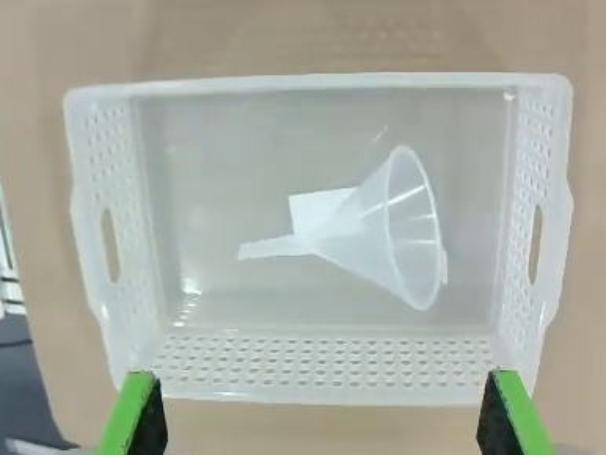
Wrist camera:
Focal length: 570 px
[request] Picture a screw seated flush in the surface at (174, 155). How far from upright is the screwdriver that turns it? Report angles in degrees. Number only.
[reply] 0
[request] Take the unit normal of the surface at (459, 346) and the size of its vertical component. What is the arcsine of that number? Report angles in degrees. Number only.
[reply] 6
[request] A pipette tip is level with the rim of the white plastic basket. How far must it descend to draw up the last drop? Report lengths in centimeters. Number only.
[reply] 7.5
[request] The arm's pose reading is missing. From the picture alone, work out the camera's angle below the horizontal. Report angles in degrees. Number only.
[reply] 69
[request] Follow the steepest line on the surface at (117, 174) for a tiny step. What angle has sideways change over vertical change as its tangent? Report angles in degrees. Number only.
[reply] 3
